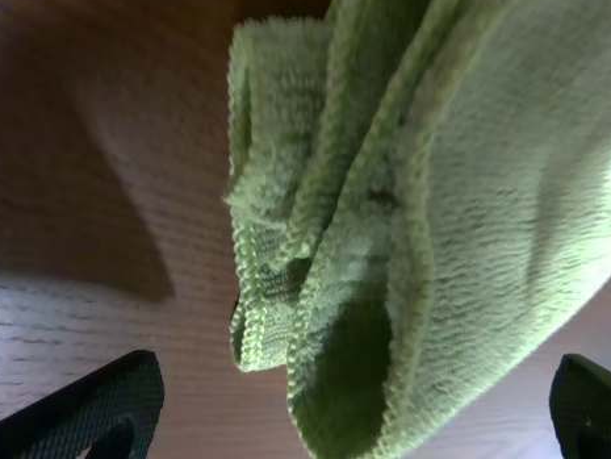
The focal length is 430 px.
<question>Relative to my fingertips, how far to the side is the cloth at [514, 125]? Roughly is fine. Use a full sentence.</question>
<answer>Taken left-right from the claw, the cloth at [514, 125] is located 3 cm to the right.</answer>
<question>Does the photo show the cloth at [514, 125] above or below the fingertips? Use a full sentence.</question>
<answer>The cloth at [514, 125] appears above the fingertips in the photo.</answer>
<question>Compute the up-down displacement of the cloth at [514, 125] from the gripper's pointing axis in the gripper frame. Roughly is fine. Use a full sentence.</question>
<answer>In the wrist view, the vertical jog that puts the tool tip in line with the cloth at [514, 125] is 5 cm up.</answer>
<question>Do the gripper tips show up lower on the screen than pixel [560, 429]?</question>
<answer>No.</answer>
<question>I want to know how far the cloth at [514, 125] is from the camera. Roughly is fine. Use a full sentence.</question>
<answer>The range from the camera to the cloth at [514, 125] is 7 cm.</answer>
